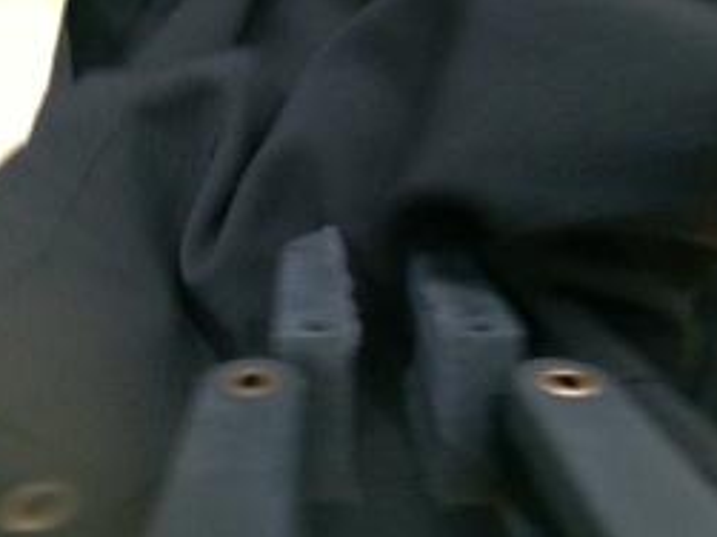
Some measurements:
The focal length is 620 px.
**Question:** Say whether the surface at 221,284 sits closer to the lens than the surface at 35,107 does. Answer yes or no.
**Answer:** Yes.

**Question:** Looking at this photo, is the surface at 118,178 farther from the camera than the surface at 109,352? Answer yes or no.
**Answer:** Yes.

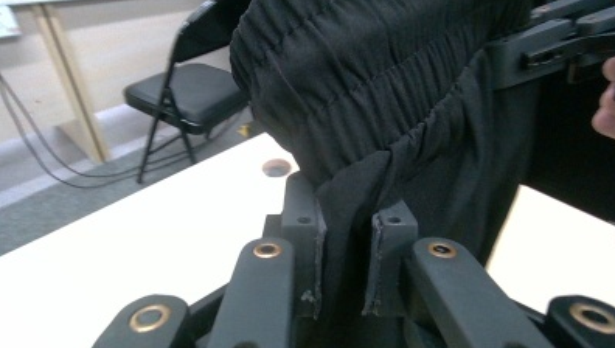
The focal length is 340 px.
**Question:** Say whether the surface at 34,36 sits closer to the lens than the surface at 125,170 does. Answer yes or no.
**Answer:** Yes.

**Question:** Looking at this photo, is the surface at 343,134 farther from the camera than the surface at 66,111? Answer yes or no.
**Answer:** No.

